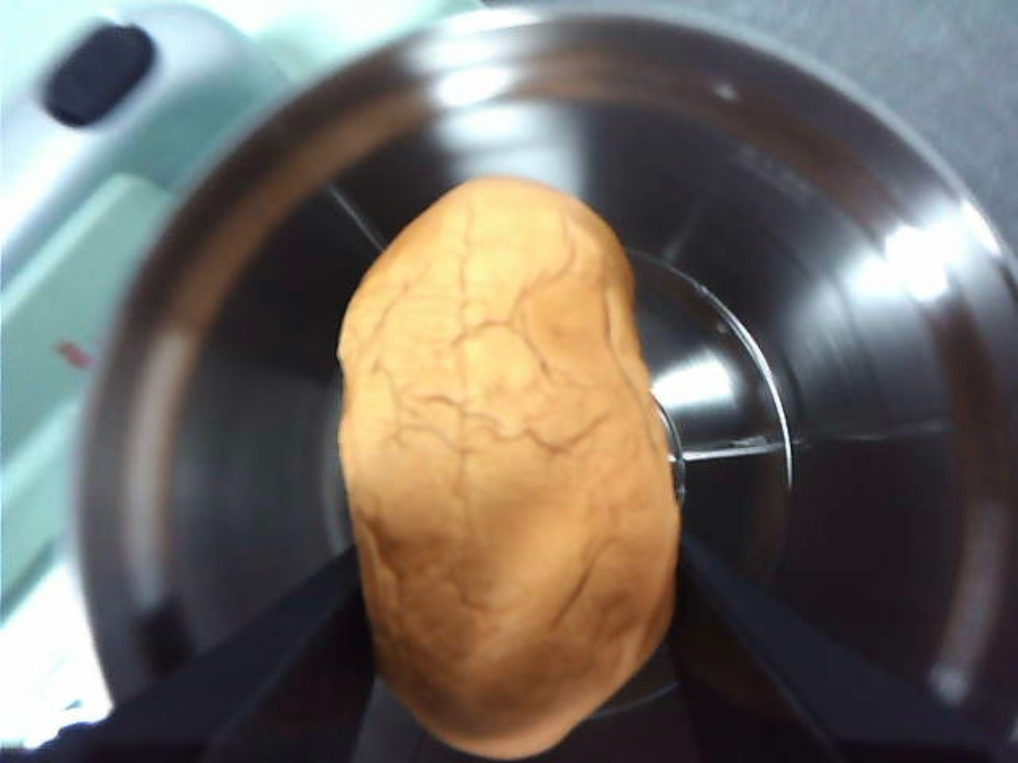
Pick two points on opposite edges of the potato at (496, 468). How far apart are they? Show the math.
True span ≈ 4.7 cm
Edges: (348, 494), (667, 439)
Span in pixels = √((667 - 348)² + (494 - 439)²) = 324 px
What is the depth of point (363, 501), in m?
0.096
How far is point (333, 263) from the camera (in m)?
0.139
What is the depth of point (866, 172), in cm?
12.3
